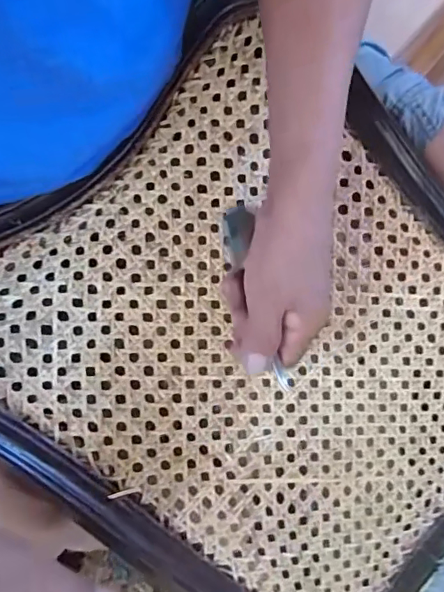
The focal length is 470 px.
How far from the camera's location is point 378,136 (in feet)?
1.22

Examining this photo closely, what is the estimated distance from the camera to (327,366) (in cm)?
38.5

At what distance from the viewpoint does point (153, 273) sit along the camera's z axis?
14.52 inches

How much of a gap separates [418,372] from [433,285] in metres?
0.08

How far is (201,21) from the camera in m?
0.38

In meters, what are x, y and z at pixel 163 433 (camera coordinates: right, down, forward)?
(-0.043, 0.106, 0.356)

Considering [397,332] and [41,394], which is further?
[397,332]

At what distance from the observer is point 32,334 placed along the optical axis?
0.35 m

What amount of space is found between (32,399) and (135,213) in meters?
0.16

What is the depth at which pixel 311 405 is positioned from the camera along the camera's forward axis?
0.38m

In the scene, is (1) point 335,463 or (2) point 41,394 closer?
(2) point 41,394

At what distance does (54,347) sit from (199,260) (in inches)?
4.93

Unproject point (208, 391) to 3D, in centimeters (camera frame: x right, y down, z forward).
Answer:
(-0.9, 7.6, 36.8)

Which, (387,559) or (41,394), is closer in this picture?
(41,394)

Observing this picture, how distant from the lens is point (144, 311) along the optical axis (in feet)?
1.20

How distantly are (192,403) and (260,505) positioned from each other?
0.10 meters

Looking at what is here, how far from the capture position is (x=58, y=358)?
34.7 centimetres

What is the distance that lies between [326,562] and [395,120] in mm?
370

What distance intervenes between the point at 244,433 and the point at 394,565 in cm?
18.8

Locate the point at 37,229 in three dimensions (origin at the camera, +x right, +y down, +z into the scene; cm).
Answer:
(-13.5, -4.8, 36.2)

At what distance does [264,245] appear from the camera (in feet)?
0.95
